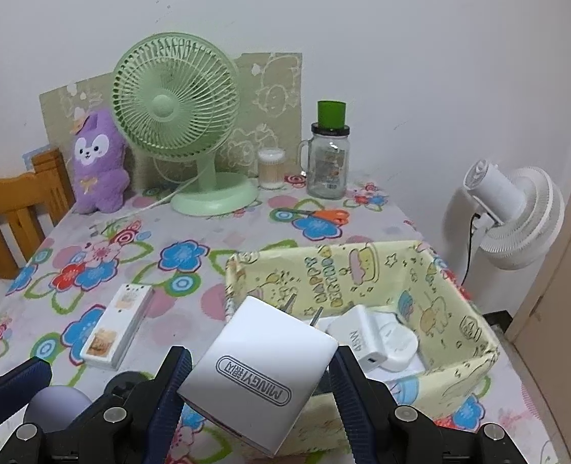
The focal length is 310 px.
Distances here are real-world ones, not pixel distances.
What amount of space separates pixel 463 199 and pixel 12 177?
1.250 metres

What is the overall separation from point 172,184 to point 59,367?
49.4 cm

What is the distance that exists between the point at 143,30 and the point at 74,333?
23.03 inches

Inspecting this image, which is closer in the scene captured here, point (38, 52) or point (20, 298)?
point (20, 298)

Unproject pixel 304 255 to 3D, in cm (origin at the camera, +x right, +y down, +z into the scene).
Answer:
(1.7, 2.1, 28.4)

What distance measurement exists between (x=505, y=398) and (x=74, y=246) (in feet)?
2.230

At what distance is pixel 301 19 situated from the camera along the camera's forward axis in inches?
21.38

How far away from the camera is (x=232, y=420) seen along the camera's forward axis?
8.1 centimetres

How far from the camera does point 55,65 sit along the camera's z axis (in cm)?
48.4

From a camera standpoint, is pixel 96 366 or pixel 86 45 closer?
pixel 96 366

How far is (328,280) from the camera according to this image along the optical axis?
30.1 centimetres

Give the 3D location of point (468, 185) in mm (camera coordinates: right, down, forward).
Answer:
(445, -126, 664)

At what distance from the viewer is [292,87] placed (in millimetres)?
623

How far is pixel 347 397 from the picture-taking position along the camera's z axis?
89 millimetres

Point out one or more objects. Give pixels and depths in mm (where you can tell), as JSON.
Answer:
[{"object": "black disc", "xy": [128, 381]}, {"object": "yellow fabric basket", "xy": [455, 378], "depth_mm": 171}, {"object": "white plug-in charger", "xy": [257, 367], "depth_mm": 94}, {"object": "white adapter", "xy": [359, 332], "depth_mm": 266}]

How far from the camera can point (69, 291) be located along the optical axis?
370 mm

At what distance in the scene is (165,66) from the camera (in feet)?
1.251

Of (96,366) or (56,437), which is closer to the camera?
(56,437)
